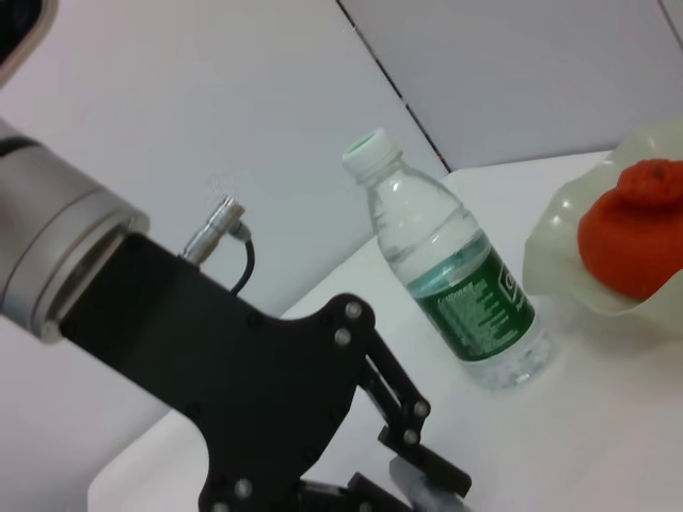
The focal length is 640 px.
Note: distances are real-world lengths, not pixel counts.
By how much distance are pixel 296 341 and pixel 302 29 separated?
658 mm

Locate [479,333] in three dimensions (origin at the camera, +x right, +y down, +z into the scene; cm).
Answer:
(7.9, 4.6, 38.7)

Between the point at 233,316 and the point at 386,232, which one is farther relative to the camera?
the point at 386,232

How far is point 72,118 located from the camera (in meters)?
0.724

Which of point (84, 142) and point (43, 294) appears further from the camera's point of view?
point (84, 142)

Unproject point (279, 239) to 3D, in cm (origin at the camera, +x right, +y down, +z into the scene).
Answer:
(-8.9, -2.3, 82.2)

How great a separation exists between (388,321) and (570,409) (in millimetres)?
257

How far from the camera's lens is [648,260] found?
36.6 cm

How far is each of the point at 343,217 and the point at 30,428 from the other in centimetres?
44.3

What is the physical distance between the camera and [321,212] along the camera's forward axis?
2.749 feet

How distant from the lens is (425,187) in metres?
0.376

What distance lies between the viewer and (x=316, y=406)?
21.9 centimetres

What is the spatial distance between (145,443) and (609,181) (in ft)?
1.838

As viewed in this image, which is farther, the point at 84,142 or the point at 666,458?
the point at 84,142

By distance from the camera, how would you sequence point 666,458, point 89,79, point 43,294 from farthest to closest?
point 89,79
point 666,458
point 43,294

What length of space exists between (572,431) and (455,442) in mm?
77

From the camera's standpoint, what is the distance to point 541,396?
38.3 cm

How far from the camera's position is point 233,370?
0.220 meters

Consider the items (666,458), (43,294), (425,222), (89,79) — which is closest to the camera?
(43,294)

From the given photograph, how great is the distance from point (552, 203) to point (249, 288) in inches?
17.95

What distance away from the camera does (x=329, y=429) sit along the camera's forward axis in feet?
0.717

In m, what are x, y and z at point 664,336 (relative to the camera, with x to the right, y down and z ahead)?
(0.176, 0.044, 0.363)

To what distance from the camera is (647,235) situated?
36.9 cm
